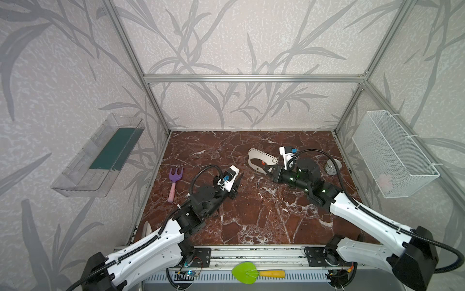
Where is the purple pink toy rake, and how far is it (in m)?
(176, 176), 0.992 m
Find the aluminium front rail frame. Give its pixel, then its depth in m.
(218, 256), 0.768 m
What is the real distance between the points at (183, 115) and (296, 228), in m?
0.94
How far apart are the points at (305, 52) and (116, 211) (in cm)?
116.2
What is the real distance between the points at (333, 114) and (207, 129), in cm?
87.3
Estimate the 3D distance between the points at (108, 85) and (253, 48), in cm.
66.4
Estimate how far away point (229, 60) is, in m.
0.92
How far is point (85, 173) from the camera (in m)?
0.64
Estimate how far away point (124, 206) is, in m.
0.84
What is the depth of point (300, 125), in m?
1.26
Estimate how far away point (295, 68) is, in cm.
94.9
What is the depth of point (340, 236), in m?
0.67
